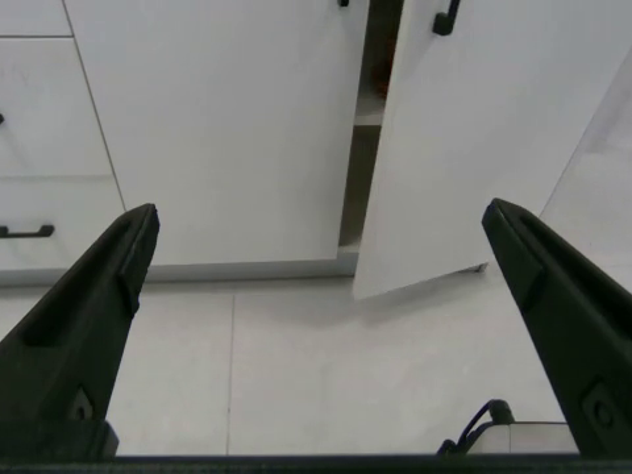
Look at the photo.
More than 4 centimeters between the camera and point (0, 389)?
yep
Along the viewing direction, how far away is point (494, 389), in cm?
82.5 centimeters
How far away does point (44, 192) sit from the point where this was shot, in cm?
70.3 centimeters
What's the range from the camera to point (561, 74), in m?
0.665 meters
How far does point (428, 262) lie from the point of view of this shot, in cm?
88.0 centimeters
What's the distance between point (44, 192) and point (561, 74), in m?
0.841 meters
